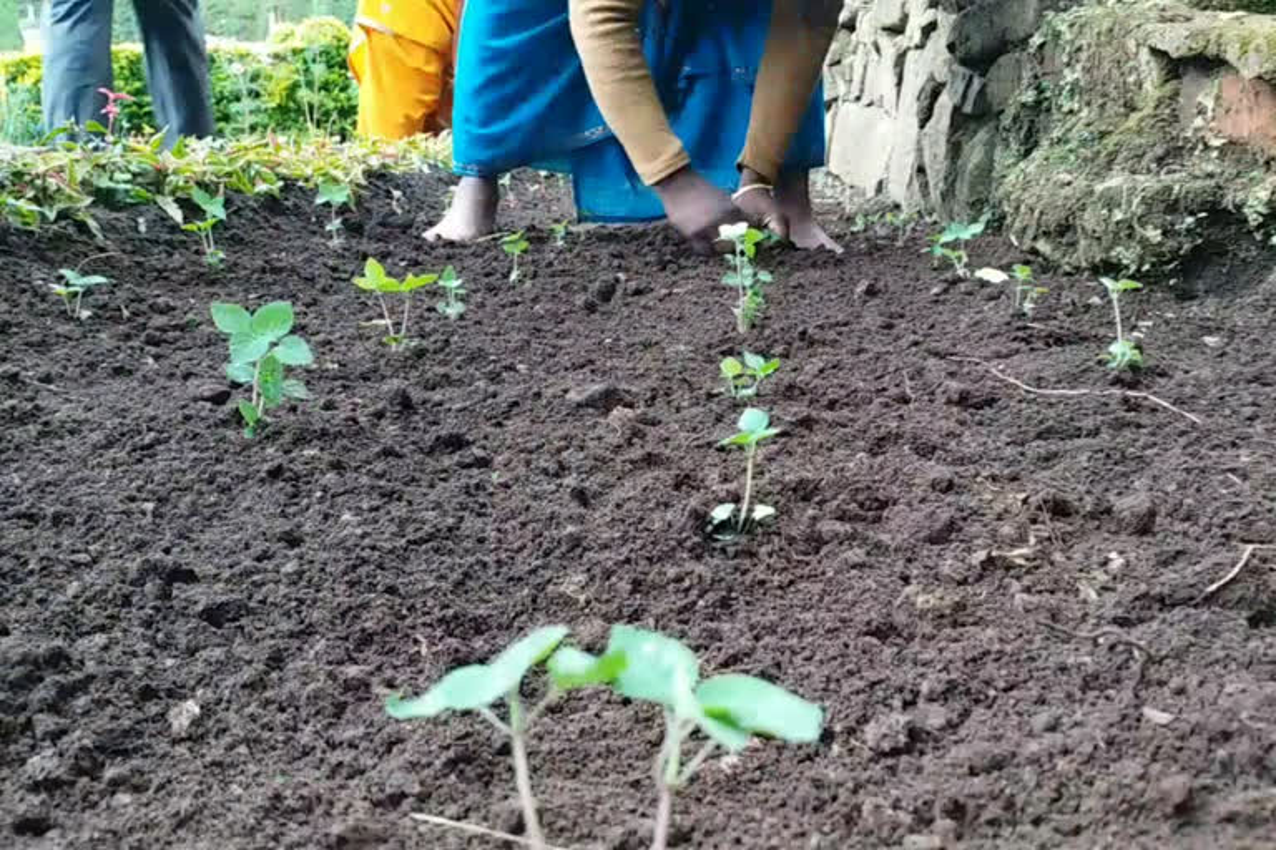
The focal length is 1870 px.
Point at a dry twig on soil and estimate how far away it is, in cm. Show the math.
Position in the image: (1075, 394)
Opposite edges: (949, 357), (1202, 420)
Size in pixels = √((1202 - 949)² + (420 - 357)²) = 261 px
Actual size ≈ 27.0 cm
Distance from the camera = focal length · actual size / size in pixels = 1870 · 27.0 / 261 = 193.4 cm
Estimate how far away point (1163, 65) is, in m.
2.415
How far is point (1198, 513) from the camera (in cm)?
165.9
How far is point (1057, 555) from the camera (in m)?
1.623
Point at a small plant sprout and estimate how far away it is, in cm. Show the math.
Position in the image: (263, 357)
Opposite edges: (255, 435), (258, 307)
Size in pixels = √((258 - 255)² + (435 - 307)²) = 128 px
Actual size ≈ 13.0 cm
Distance from the camera = focal length · actual size / size in pixels = 1870 · 13.0 / 128 = 189.9 cm
